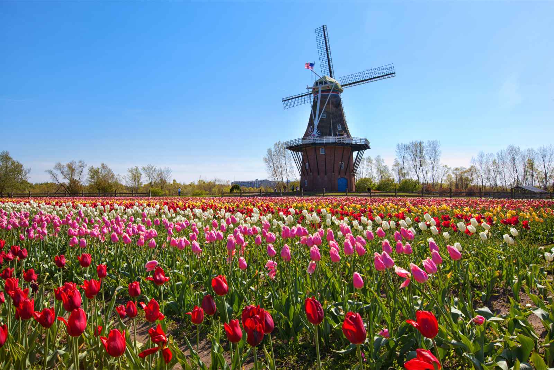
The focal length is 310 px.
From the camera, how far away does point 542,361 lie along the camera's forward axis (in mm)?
1725

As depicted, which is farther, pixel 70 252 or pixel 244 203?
pixel 244 203

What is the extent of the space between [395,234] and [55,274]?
189 inches

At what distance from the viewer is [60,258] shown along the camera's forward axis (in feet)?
10.8

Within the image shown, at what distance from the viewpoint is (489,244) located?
532 cm

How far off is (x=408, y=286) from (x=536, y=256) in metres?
3.40

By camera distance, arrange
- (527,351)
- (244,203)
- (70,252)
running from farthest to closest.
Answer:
(244,203), (70,252), (527,351)

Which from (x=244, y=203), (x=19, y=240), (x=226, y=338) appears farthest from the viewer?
(x=244, y=203)

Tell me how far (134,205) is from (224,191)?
1666 inches

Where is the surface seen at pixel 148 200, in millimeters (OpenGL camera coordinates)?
(-7819, -947, -19125)

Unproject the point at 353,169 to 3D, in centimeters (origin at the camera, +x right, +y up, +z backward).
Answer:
(948, 188, -3888)

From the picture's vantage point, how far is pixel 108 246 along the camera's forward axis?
586 centimetres

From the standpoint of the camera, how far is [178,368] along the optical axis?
265 centimetres

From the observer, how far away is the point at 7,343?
224 cm

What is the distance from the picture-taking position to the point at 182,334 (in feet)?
10.7

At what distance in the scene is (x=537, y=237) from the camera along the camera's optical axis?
6.86 m

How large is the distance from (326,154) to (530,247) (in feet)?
104

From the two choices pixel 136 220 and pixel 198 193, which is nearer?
pixel 136 220

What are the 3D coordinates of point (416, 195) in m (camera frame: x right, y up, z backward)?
(13.37, -1.03, -30.27)

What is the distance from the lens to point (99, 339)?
2244 mm

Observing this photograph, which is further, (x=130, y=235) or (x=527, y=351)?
(x=130, y=235)

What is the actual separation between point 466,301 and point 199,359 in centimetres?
320

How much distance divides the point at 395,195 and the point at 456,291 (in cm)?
2686
